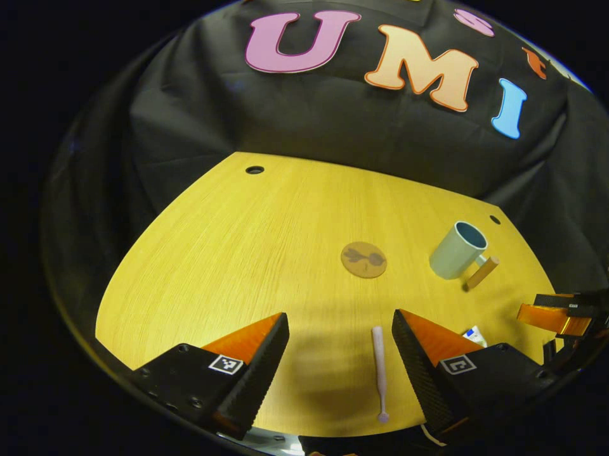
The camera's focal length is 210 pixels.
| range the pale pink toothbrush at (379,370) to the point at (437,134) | 707 mm. |
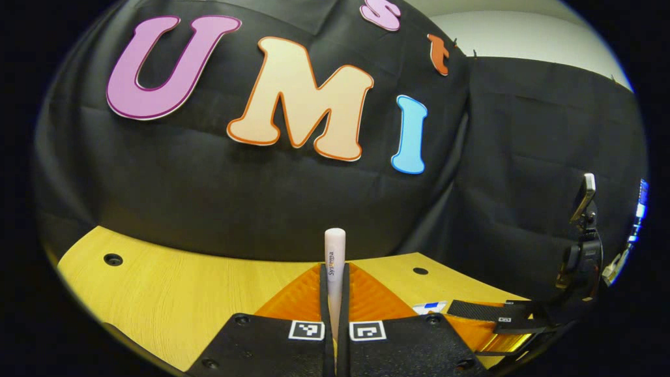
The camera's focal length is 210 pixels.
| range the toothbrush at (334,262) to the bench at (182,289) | 366 mm. |
